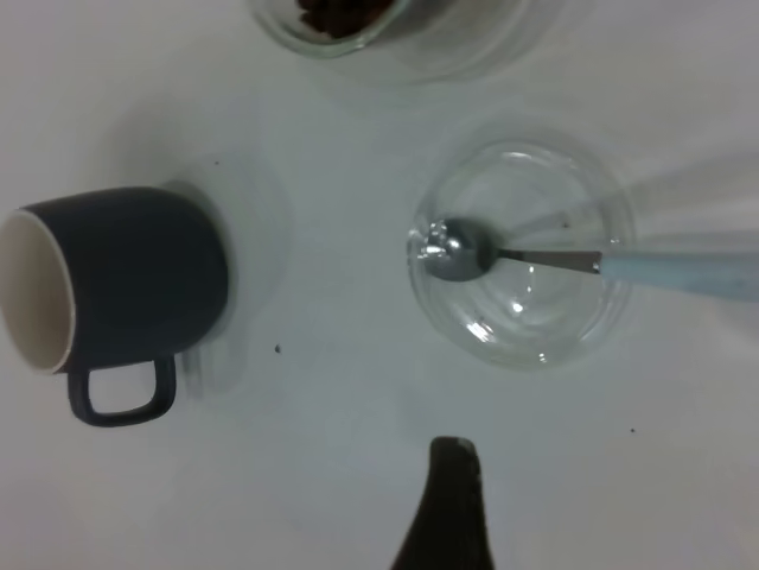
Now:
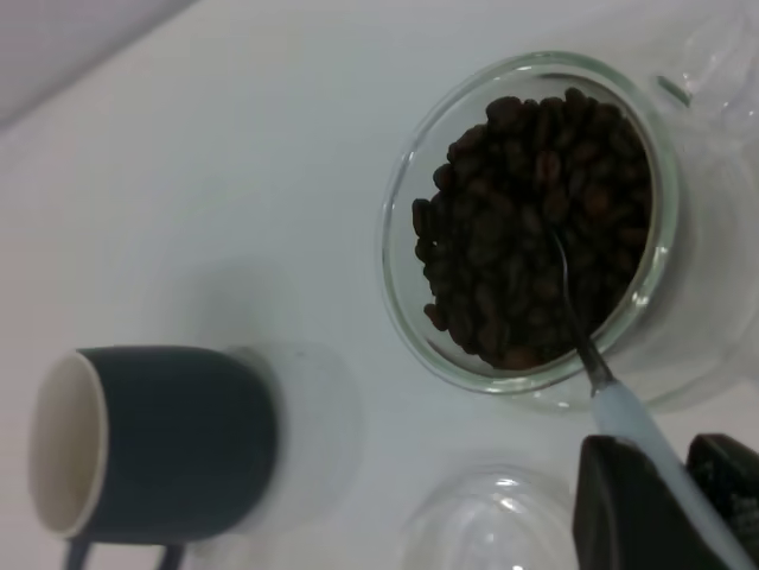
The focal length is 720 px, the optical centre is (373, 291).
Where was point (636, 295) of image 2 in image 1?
out of view
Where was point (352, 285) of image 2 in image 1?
[241, 79]
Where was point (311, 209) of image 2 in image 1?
[182, 28]
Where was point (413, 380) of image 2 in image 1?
[317, 135]
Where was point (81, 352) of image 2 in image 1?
[26, 209]
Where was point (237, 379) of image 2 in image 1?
[172, 201]
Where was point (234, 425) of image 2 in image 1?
[182, 238]
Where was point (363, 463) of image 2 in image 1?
[302, 225]
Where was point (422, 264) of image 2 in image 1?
out of view
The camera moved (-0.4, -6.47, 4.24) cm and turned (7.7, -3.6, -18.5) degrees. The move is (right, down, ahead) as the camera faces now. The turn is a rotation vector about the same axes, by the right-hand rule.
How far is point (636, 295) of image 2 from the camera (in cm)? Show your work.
In image 1: out of view, so can't triangulate
Estimated depth: about 16.0 cm
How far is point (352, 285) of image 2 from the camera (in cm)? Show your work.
In image 1: (241, 79)
Lens distortion: small
Corrected for the turn = (241, 79) rotated by (-7.7, 3.6, 18.5) degrees = (346, 158)
Shift in y = 158 - 285 = -127 px
Pixels from centre = 158 - 291 = -133 px
Depth = (focal length * move down - pixels from centre * move ahead) / shift = (720 * (-6.47) - (-133) * 4.24) / (-127) = (-4658.4 - (-563.92)) / (-127) = -4094.48 / (-127) = 32.2 cm
